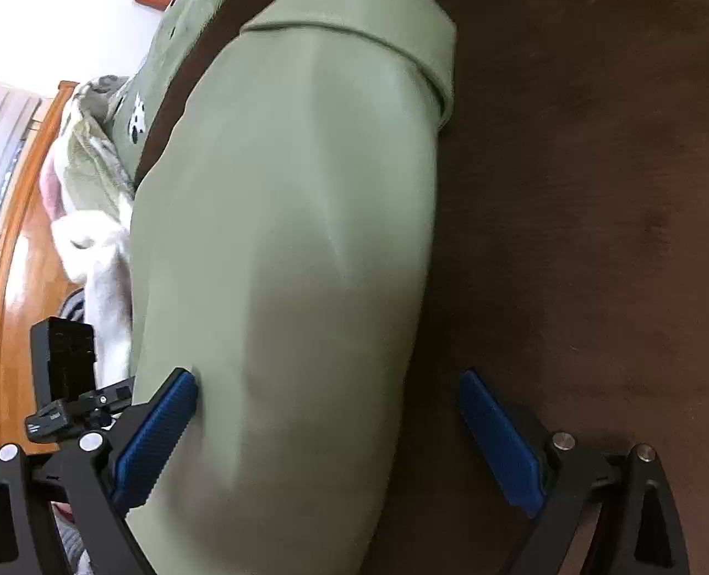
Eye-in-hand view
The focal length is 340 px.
**what depth is the spot at x=170, y=36 at**
10.2 inches.

**Say the depth of the spot at x=70, y=162.**
18.3 inches.

**I'd like the distance from the camera to the spot at x=87, y=268.**
18.0 inches.

**If I'm looking through this camera, how far away is the spot at x=469, y=442?**
4.3 inches.

**Tell me which of the spot at x=148, y=32 and the spot at x=338, y=226 is more distant from the lens.**
The spot at x=148, y=32.

**What's the depth of the spot at x=385, y=39 in this frame?**
3.4 inches.

